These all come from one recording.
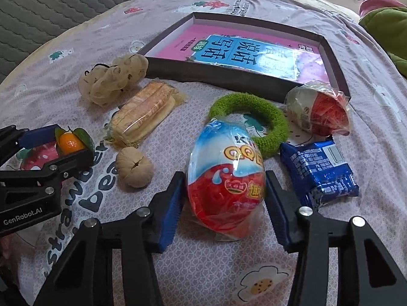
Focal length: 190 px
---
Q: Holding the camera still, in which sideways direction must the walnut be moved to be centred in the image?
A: right
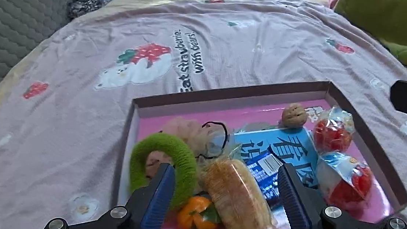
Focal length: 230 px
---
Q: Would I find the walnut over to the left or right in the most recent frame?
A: right
